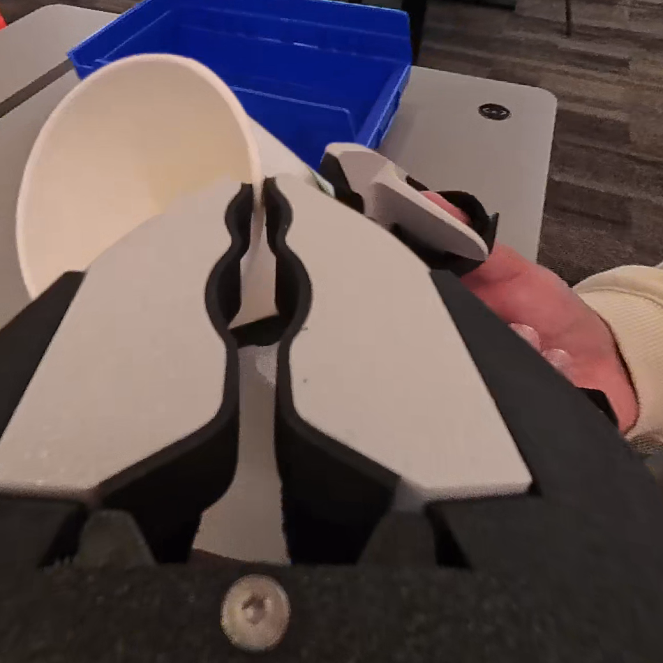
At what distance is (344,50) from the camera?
58.8 centimetres

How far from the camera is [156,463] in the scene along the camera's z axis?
0.07 meters

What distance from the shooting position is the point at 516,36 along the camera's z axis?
2.35 metres

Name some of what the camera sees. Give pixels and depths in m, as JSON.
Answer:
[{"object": "grey table", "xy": [472, 132], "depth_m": 0.594}, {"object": "empty blue bin", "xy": [247, 46], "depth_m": 0.613}]

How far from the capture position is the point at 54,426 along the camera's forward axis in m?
0.07

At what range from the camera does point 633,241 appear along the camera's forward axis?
1597 mm
